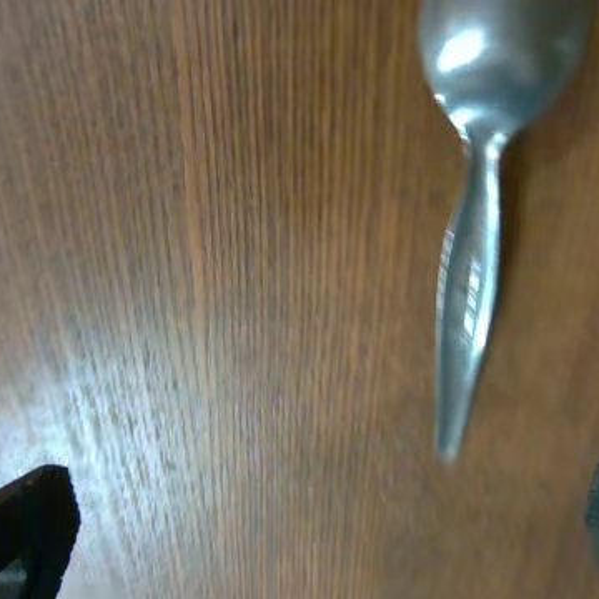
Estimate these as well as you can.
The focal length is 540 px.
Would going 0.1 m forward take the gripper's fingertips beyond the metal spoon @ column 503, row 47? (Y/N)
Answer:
Y
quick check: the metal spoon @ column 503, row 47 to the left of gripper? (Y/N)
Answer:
N
